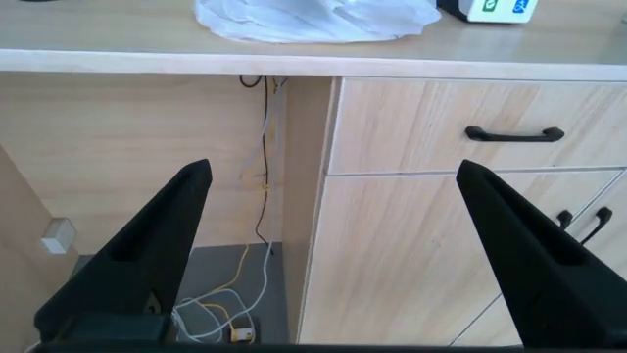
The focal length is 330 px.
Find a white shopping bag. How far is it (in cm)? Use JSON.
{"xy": [313, 18], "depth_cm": 28.7}
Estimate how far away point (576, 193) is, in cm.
49.1
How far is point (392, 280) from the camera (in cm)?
61.0
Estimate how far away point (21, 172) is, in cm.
92.3
